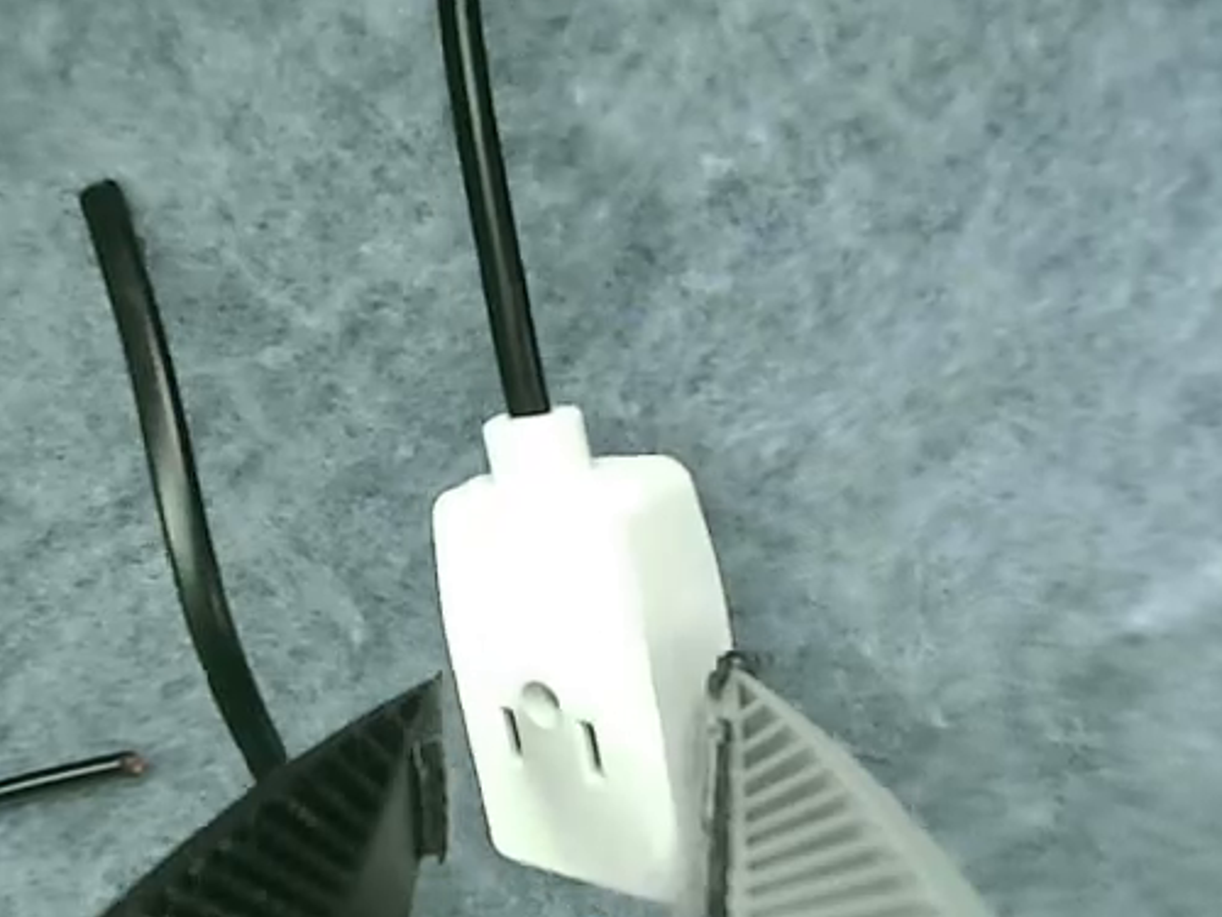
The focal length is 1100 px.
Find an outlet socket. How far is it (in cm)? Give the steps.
Position in the image: (580, 676)
Endpoints: (548, 413), (635, 897)
Size in the image = √((635 - 548)² + (897 - 413)²) = 492 px
Actual size ≈ 5.3 cm
Depth = focal length × actual size / size in the image = 1100 × 5.3 / 492 = 11.8 cm
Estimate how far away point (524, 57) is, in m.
0.127
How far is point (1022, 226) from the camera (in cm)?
12.8
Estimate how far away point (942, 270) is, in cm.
13.0
